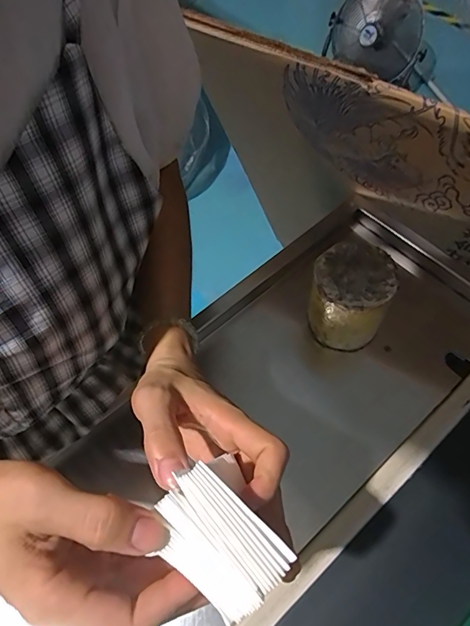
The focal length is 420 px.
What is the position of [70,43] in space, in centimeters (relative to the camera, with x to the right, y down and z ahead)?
(-8.0, -13.1, 20.5)

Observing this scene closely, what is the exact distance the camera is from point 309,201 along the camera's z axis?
3.359 ft

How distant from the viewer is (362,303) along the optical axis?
40.2cm

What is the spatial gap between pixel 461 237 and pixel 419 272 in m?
0.066

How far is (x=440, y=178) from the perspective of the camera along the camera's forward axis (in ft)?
1.387

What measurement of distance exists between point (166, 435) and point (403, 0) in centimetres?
204.2

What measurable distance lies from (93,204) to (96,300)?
0.062 meters

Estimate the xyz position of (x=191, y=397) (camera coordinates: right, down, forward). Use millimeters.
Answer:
(-29, 57, 284)

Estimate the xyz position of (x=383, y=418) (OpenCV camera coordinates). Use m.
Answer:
(0.238, 0.169, 0.676)

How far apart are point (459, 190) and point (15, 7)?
403 millimetres

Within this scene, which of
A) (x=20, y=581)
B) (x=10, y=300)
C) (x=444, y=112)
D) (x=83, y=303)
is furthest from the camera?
(x=444, y=112)

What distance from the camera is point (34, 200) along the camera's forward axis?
218 millimetres

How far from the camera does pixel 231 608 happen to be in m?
0.199

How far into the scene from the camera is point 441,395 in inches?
25.05

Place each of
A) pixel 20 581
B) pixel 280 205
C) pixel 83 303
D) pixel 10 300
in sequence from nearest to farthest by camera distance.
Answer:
pixel 20 581
pixel 10 300
pixel 83 303
pixel 280 205

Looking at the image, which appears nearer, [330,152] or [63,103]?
[63,103]

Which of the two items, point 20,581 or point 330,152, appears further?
point 330,152

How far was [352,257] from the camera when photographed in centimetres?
42.9

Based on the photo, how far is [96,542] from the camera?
0.192 meters

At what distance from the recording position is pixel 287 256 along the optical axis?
1.921 feet

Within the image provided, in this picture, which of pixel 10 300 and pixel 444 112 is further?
pixel 444 112

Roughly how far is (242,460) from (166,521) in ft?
0.245

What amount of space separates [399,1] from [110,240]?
196.8 cm
